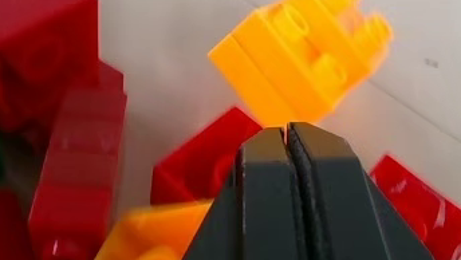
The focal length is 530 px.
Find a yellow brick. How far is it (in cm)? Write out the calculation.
Position in the image: (302, 51)
Edge pixels: (269, 5), (343, 97)
Apparent size = sqrt((343 - 269)^2 + (97 - 5)^2) = 118 px
Real size: about 3.3 cm
Distance = focal length * real size / apparent size = 530 * 3.3 / 118 = 14.8 cm
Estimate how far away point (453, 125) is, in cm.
19.0
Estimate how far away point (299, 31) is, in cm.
14.8
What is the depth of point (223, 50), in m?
0.150
